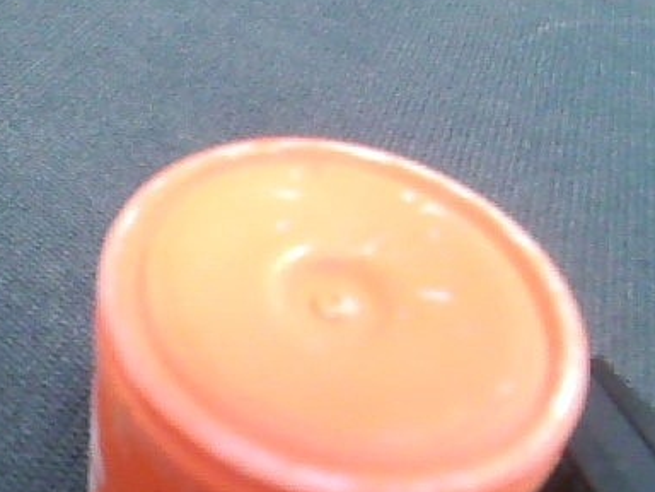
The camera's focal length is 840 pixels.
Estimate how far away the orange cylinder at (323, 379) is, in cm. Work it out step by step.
Actual span ≈ 4.5 cm
Edges: (94, 379), (585, 379)
Span in pixels = 585 - 94 = 491 px
Depth = focal length * actual span / span in pixels = 840 * 4.5 / 491 = 7.7 cm
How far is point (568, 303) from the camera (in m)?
0.084
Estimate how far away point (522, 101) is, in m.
0.231
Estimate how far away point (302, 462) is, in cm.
6.8
